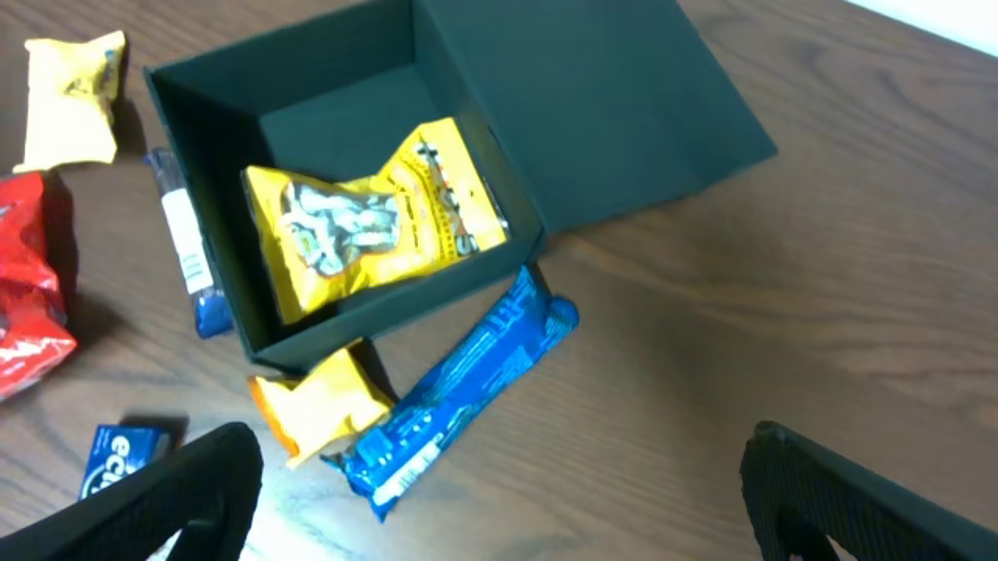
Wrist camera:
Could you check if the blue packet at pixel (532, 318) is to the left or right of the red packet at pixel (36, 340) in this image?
right

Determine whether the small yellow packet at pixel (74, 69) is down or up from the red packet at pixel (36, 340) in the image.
up

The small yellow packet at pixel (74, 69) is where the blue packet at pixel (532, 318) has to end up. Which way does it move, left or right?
left

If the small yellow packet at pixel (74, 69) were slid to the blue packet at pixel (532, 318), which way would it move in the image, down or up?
down

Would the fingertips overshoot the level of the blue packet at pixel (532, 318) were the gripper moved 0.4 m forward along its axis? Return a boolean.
true

